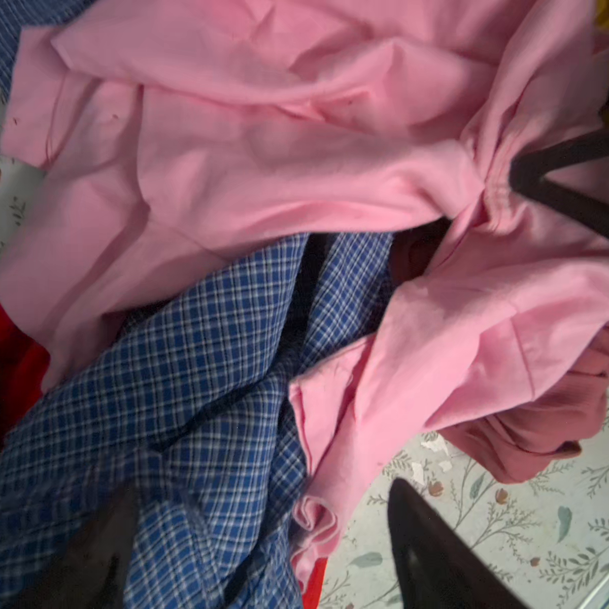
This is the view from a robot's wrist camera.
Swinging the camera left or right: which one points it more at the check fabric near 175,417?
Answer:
Left
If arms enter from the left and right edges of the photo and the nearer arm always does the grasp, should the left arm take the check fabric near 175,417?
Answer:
Yes
